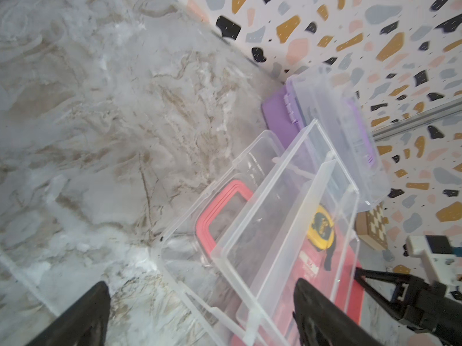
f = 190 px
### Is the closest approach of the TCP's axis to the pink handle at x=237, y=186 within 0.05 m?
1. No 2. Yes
1.

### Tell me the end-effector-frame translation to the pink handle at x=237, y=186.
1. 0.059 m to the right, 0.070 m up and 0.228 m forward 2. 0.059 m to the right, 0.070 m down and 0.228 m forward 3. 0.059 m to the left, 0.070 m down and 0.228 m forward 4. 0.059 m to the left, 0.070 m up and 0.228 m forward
2.

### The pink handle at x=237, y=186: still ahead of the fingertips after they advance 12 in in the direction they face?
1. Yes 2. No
2.

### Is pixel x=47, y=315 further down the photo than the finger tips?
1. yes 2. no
1.

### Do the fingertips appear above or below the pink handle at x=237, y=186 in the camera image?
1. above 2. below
2.

